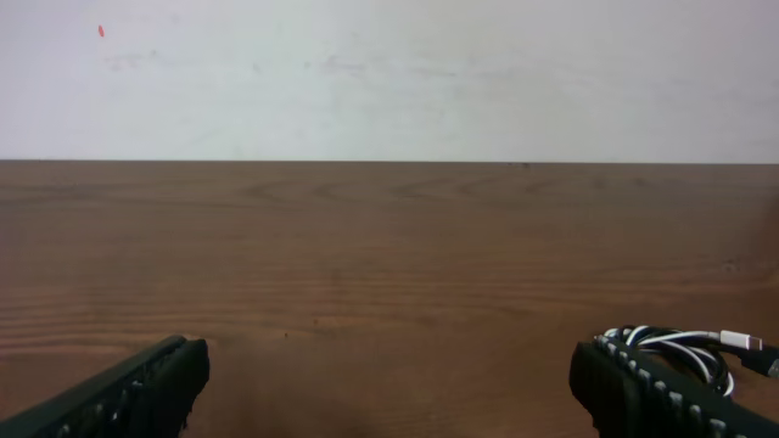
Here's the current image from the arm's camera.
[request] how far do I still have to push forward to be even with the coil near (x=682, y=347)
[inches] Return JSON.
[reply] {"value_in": 6.6}
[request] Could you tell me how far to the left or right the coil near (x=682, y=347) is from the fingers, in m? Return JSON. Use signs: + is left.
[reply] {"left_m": -0.233}
